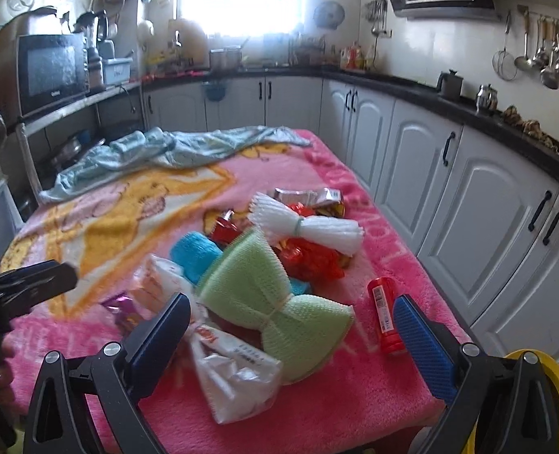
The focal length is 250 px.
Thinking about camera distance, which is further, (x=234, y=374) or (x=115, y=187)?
(x=115, y=187)

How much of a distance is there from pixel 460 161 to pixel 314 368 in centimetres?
80.8

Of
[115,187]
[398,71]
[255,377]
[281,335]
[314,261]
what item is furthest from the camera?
[398,71]

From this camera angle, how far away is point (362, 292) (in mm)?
276

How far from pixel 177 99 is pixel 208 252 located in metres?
1.57

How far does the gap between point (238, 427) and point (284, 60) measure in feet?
7.62

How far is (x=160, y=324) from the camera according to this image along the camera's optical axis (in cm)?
8.6

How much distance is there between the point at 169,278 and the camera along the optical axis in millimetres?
216

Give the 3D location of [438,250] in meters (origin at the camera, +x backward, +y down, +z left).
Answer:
(-0.821, 0.093, -0.612)

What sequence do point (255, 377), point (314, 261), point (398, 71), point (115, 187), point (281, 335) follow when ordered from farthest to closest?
point (398, 71) > point (115, 187) > point (314, 261) > point (281, 335) > point (255, 377)

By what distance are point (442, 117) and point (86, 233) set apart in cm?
105.5

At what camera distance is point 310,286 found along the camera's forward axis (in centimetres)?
26.3

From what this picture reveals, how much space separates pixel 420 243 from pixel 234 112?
1.39 metres

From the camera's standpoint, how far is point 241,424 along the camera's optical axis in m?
0.16

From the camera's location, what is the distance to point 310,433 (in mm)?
152

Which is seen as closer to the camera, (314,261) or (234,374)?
(234,374)

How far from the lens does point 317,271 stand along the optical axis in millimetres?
257

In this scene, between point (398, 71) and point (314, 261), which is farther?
point (398, 71)

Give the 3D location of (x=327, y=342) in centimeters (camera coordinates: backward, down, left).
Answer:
(-18.9, 9.6, -3.9)

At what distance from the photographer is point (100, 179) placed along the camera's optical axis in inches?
20.06

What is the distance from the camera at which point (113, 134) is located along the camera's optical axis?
1.17 meters

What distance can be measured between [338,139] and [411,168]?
721mm

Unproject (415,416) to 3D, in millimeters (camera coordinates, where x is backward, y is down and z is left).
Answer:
(-155, 178, -123)
